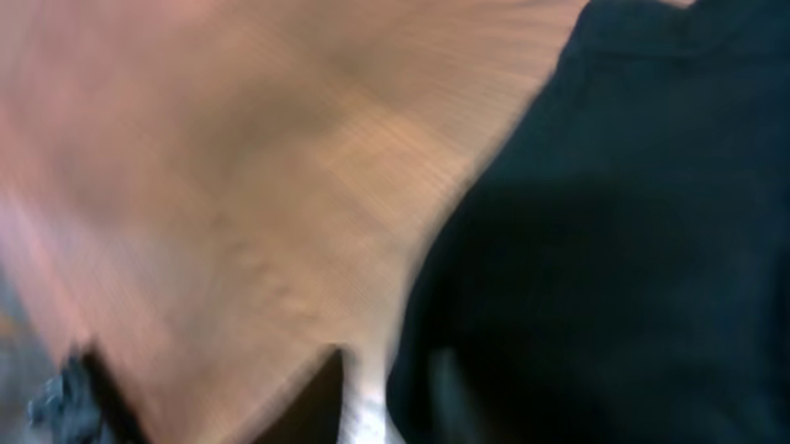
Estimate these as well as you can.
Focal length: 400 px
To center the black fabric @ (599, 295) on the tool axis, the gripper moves 120 mm to the right and 64 mm down.
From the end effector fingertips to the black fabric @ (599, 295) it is 182 mm.
